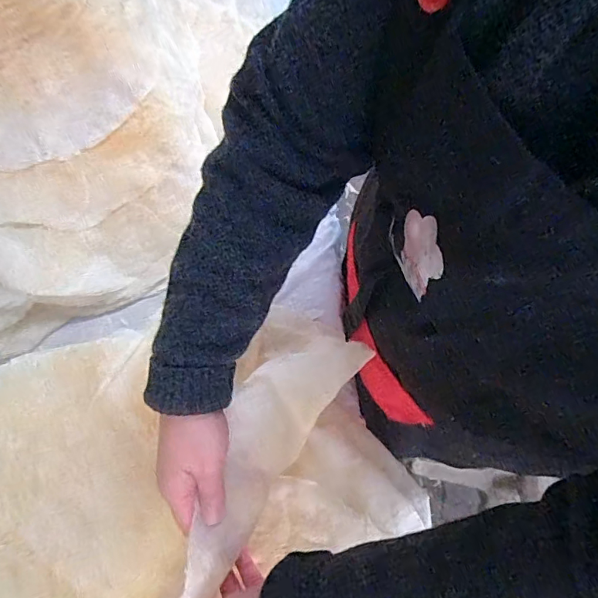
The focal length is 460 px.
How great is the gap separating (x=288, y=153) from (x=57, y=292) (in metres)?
0.37

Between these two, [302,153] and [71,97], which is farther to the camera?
[71,97]

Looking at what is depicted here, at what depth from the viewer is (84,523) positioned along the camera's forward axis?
1.497 feet

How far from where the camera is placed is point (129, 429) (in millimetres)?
482

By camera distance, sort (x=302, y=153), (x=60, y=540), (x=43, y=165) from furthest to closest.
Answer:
1. (x=43, y=165)
2. (x=60, y=540)
3. (x=302, y=153)

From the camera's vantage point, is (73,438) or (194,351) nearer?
(194,351)

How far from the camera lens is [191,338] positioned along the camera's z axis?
317 mm

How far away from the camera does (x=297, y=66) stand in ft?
0.92

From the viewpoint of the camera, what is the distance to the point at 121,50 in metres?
0.58

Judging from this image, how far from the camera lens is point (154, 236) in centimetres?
58.6

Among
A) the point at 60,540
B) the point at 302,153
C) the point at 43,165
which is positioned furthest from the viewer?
the point at 43,165

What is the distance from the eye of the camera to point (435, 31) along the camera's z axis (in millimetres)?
198

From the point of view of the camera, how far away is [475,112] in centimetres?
21.0

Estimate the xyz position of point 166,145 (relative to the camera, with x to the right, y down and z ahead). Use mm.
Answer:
(-168, -193, 581)

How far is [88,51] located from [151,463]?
1.640ft

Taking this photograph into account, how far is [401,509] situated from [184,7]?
0.75 m

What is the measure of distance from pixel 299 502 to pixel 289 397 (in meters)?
0.14

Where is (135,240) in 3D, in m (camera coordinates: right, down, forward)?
(-0.206, -0.074, 0.579)

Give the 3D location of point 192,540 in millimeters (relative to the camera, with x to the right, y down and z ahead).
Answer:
(-80, 181, 345)

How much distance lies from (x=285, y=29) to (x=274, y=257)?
0.15 m

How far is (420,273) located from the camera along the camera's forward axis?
0.24 metres

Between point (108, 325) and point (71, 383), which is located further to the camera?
point (108, 325)

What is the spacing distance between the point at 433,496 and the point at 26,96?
3.804ft
